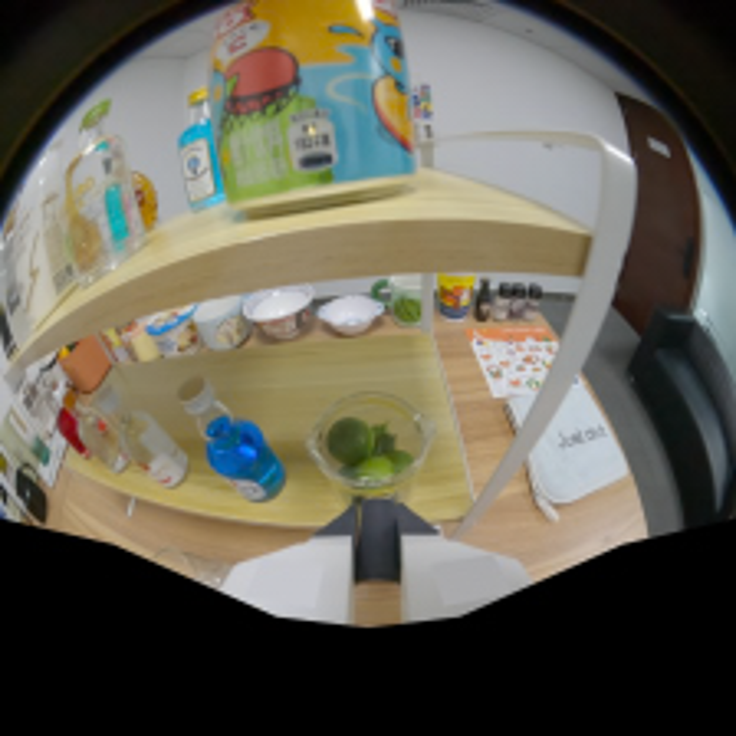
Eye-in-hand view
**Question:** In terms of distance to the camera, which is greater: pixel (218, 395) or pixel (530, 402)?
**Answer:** Pixel (530, 402)

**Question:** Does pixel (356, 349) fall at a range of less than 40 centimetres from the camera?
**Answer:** Yes

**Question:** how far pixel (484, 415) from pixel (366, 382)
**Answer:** 24.0 centimetres

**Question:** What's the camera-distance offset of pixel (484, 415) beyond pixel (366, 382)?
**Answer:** 15.2 centimetres

